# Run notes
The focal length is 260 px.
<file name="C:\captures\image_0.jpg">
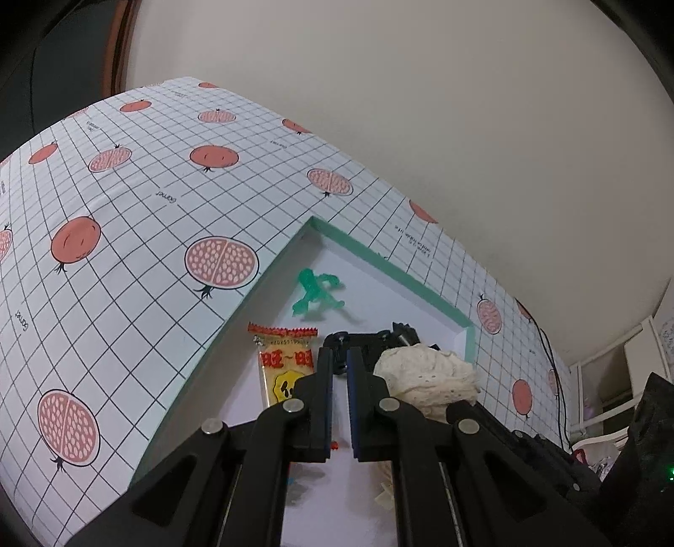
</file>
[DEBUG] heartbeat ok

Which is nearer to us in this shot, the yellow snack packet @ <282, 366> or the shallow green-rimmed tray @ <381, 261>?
yellow snack packet
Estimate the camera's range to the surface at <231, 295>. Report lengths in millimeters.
209
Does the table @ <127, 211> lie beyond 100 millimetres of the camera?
yes
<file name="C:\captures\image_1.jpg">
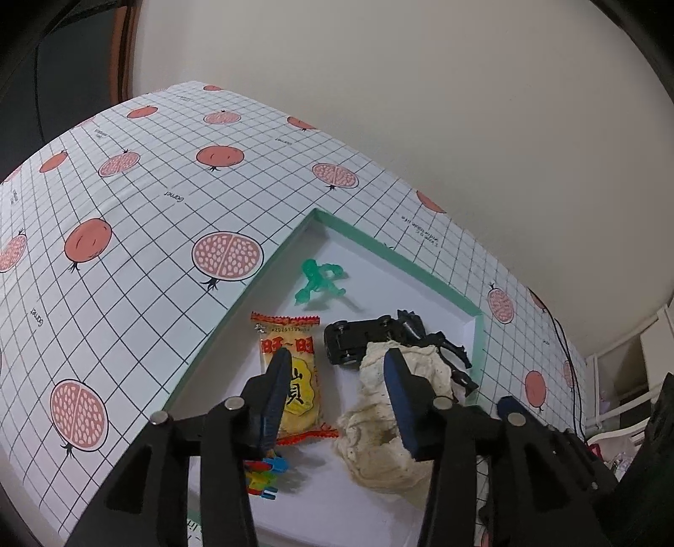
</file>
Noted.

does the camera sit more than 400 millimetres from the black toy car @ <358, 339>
no
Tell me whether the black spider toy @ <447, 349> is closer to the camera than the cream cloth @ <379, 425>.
no
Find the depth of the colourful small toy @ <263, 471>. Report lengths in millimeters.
123
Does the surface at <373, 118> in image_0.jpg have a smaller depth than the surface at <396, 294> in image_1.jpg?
no
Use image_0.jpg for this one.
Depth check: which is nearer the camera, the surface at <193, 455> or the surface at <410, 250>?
surface at <193, 455>
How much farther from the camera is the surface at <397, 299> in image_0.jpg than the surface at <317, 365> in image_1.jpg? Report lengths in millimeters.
79
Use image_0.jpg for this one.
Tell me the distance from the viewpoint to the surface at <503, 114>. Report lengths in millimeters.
303
